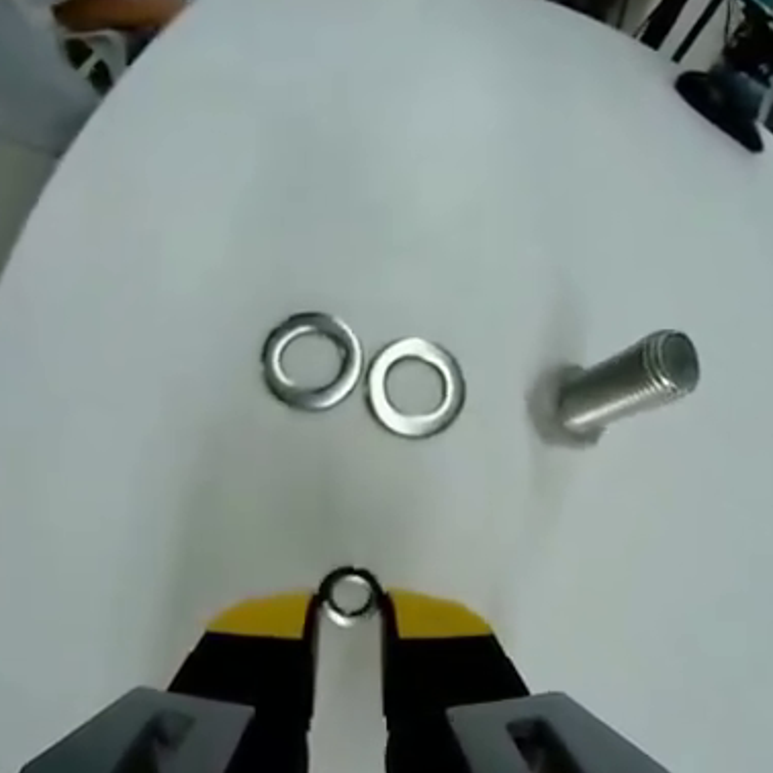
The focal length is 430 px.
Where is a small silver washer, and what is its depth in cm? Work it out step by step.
Location: (313, 399)
Endpoints: (262, 361), (360, 361)
Size in the image = 360 − 262 = 98 px
Physical size ≈ 3.4 cm
Depth = focal length × physical size / size in the image = 430 × 3.4 / 98 = 14.9 cm
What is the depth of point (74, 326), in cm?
15.5
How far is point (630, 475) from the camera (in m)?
0.142
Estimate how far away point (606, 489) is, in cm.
14.1
